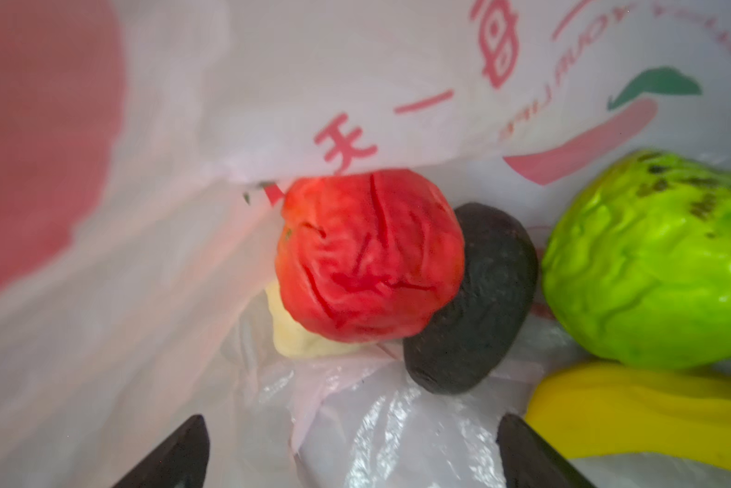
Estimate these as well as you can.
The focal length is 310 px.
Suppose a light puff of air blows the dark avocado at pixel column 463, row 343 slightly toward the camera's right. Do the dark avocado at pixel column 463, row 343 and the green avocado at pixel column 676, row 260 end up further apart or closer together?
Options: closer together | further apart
closer together
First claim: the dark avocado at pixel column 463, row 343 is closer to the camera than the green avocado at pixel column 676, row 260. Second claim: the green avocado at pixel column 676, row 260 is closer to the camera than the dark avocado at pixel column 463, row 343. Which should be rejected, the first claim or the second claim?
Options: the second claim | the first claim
the first claim
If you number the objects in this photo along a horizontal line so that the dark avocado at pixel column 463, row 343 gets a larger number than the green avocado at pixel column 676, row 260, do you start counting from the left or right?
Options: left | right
right
